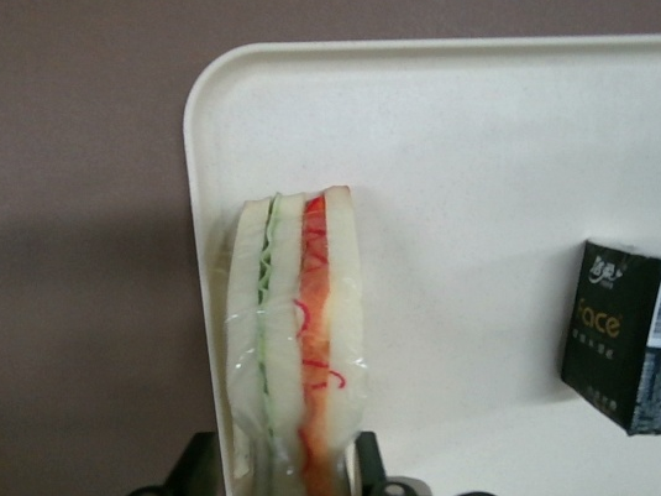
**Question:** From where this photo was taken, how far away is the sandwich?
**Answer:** approx. 5.6 inches

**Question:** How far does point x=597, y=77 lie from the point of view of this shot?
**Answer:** approx. 8.6 inches

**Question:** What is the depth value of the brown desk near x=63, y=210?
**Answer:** approx. 8.4 inches

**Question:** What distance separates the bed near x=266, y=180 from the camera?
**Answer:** not in frame

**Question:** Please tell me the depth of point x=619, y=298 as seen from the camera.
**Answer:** approx. 7.8 inches

